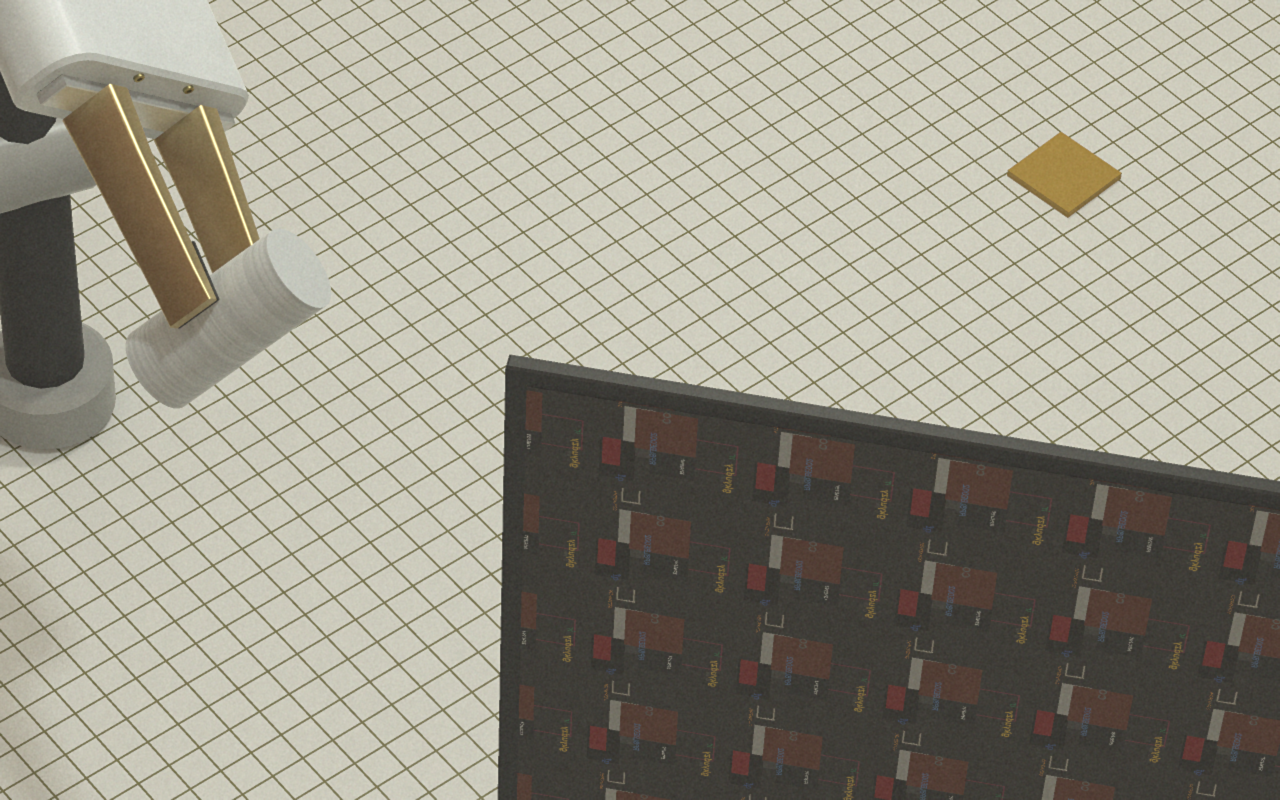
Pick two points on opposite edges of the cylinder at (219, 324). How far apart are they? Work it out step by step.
Actual span: about 9.0 cm
Endpoints: (140, 381), (315, 256)
Span in the image = sqrt((315 - 140)^2 + (381 - 256)^2) = 215 px
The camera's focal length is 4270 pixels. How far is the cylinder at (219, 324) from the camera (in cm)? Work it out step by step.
Depth = focal length * actual span / span in the image = 4270 * 9.0 / 215 = 178.7 cm
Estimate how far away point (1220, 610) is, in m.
1.74
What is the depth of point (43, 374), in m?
2.20
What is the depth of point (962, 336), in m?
2.31
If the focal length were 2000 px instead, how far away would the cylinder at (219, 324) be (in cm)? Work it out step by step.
Depth = focal length * actual span / span in the image = 2000 * 9.0 / 215 = 83.7 cm
